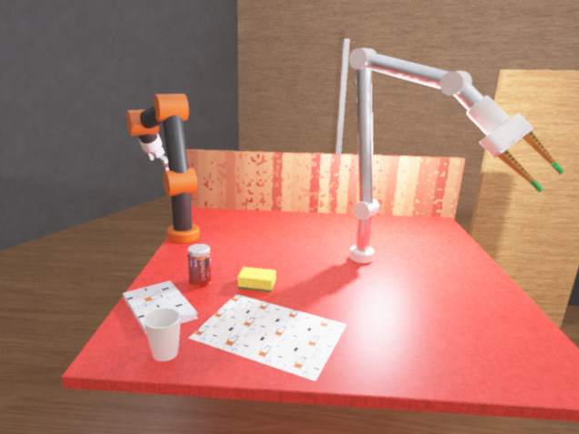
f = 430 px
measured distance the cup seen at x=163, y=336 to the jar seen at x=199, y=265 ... 0.303 m
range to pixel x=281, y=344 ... 0.922 m
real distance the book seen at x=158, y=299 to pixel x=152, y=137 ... 0.670 m
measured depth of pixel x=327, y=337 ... 0.954 m
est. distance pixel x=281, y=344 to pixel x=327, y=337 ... 0.106 m
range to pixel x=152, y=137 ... 1.478 m
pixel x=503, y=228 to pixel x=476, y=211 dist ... 0.161 m
